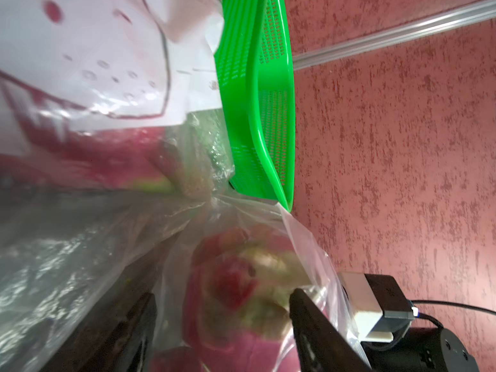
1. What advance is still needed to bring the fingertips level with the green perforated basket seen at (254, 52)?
Around 17 cm forward.
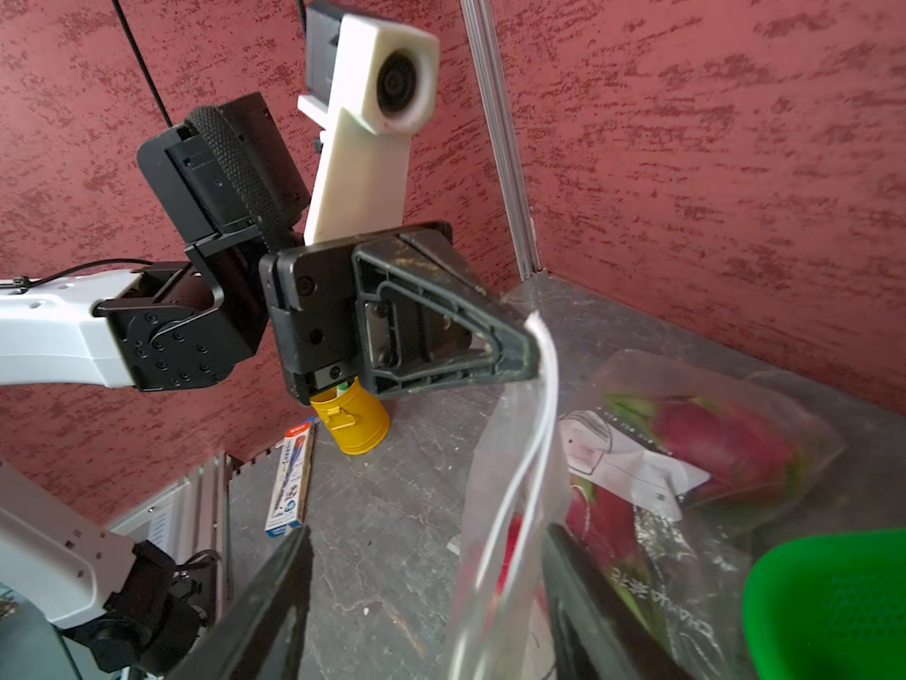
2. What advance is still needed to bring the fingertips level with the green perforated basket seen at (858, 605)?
Around 9 cm forward.
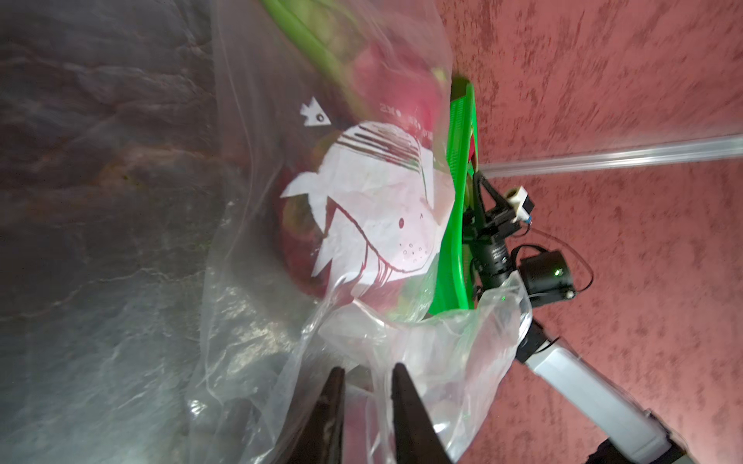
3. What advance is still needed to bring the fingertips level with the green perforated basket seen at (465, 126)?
Around 34 cm forward.
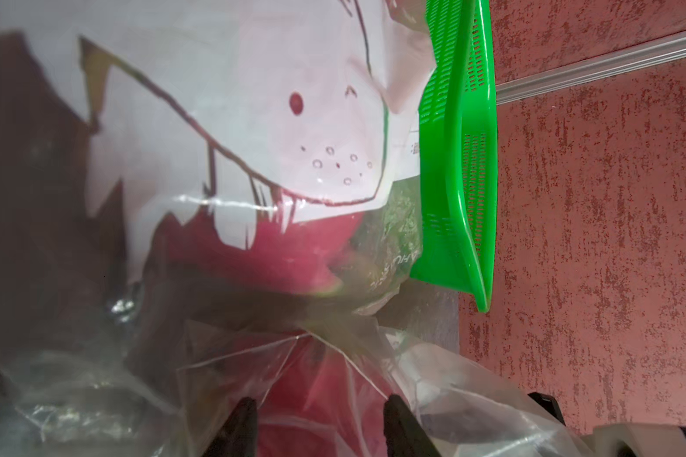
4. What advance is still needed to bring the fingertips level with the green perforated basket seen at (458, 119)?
Around 16 cm forward.
